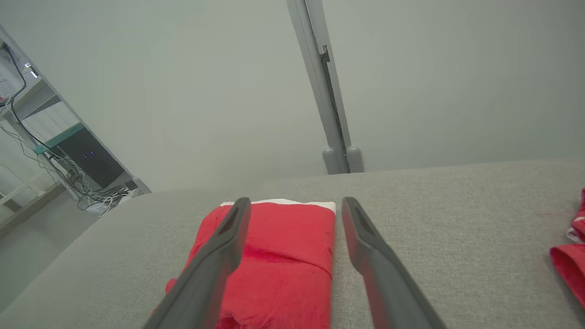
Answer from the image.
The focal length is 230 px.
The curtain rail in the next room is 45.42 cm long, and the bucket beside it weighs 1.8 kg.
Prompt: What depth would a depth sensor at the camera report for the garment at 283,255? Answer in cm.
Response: It's roughly 20.4 centimeters from the lens.

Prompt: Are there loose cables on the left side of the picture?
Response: Yes, there are.

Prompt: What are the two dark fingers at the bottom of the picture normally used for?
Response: They are normally used for gripping and picking up objects.

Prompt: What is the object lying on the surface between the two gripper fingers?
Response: It is a folded piece of red cloth.

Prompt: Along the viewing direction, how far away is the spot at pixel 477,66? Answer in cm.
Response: Roughly 43.0 centimeters.

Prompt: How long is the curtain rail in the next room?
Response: The curtain rail is 45.42 cm long.

